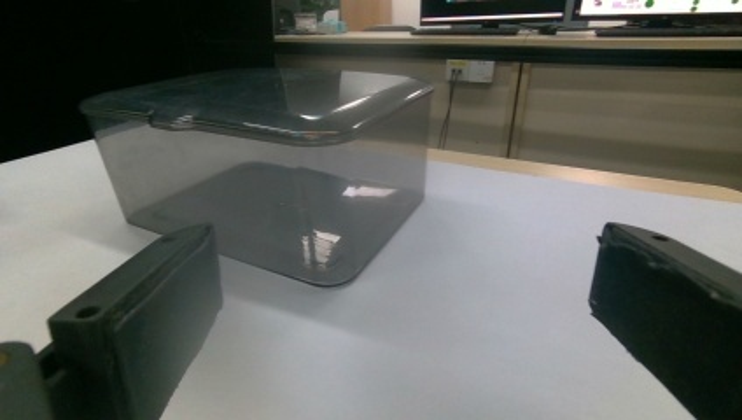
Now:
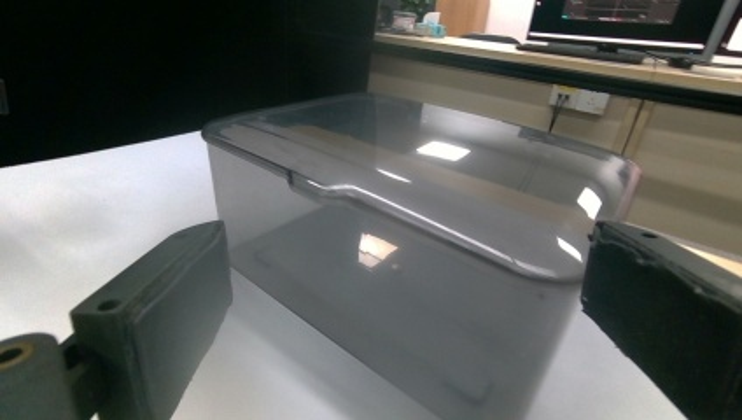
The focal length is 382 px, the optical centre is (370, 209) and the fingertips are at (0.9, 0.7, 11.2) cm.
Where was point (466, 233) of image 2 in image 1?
[264, 124]
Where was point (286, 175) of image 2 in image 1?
[147, 120]
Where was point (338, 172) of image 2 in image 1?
[187, 108]
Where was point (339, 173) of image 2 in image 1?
[187, 109]
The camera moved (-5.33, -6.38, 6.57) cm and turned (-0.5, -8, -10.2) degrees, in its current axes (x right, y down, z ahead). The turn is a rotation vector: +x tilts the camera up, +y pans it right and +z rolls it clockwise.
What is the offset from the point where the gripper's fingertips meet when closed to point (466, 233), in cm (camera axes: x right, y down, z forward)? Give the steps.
Same point in image 1: (264, 124)
Lens distortion: small
Corrected for the turn = (264, 124) rotated by (0.5, 8, 10.2) degrees = (336, 110)
Disparity in x = 336 − 466 = -130 px
Pixels from centre = 336 − 370 = -34 px
Depth = (focal length × move right − pixels from centre × move ahead) ÷ disparity = (382 × (-5.33) − (-34) × 6.57) ÷ (-130) = (-2036.06 − (-223.38)) ÷ (-130) = -1812.68 ÷ (-130) = 13.9 cm
Right of the camera = (x − centre x) × depth ÷ focal length = (466 − 370) × 13.9 ÷ 382 = 3.5 cm
Down from the camera = (y − centre y) × depth ÷ focal length = (233 − 209) × 13.9 ÷ 382 = 0.9 cm
From the fingertips = (right, down, depth) − fingertips = (3.5, 0.9, 13.9) − (0.9, 0.7, 11.2) = (2.6, 0.2, 2.7) cm
Between the fingers? no
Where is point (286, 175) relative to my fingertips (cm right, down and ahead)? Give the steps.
Same point in image 1: (147, 120)
Lens distortion: small
Corrected for the turn = (147, 120) rotated by (0.5, 8, 10.2) degrees = (231, 91)
Disparity in y = 91 − 175 = -84 px
Pixels from centre = 91 − 209 = -118 px
Depth = (focal length × move down − pixels from centre × move ahead) ÷ disparity = (382 × (-6.38) − (-118) × 6.57) ÷ (-84) = (-2437.16 − (-775.26)) ÷ (-84) = -1661.9 ÷ (-84) = 19.8 cm
Right of the camera = (x − centre x) × depth ÷ focal length = (286 − 370) × 19.8 ÷ 382 = -4.4 cm
Down from the camera = (y − centre y) × depth ÷ focal length = (175 − 209) × 19.8 ÷ 382 = -1.8 cm
From the fingertips = (right, down, depth) − fingertips = (-4.4, -1.8, 19.8) − (0.9, 0.7, 11.2) = (-5.3, -2.5, 8.6) cm
Between the fingers? no
